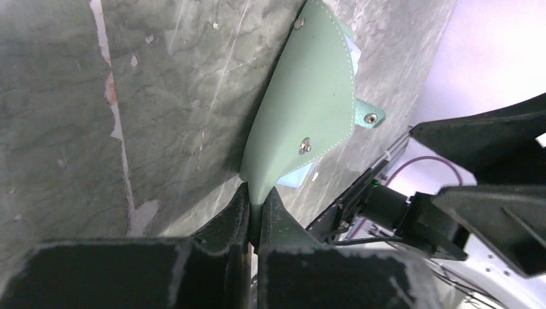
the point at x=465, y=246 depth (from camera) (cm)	36.4
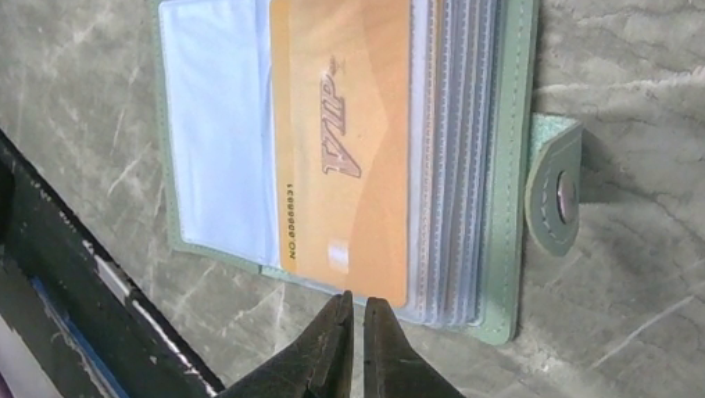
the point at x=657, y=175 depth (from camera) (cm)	13.3
